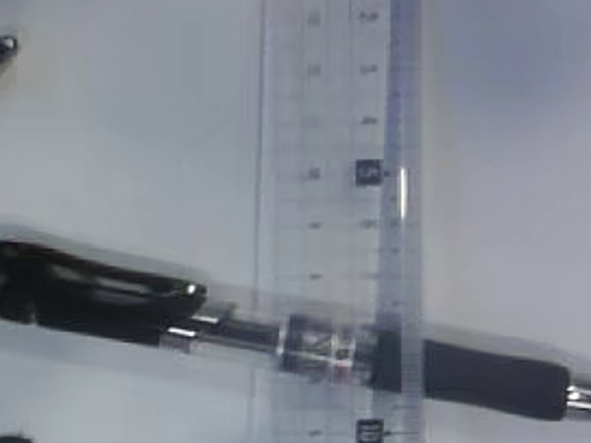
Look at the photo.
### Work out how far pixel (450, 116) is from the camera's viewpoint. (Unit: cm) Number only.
20.9

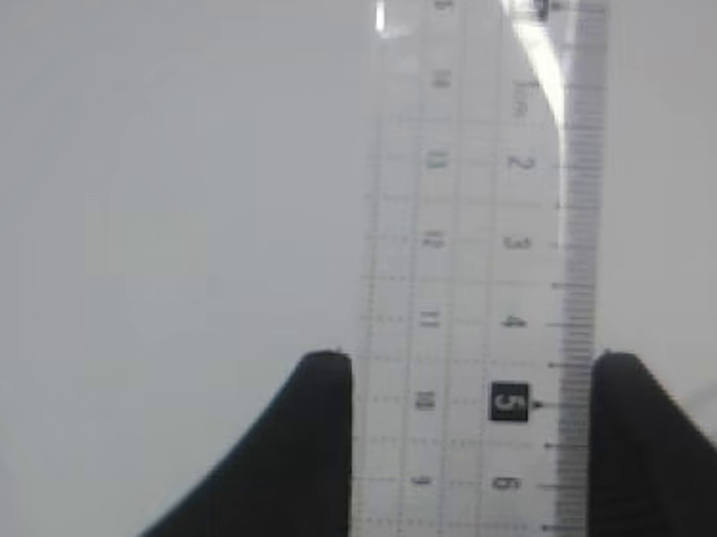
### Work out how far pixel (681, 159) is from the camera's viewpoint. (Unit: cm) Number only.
54.8

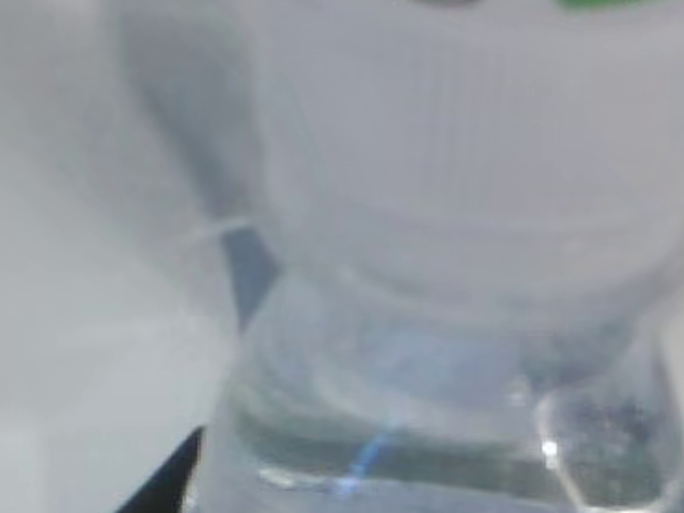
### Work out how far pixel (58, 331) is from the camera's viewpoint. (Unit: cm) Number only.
13.6

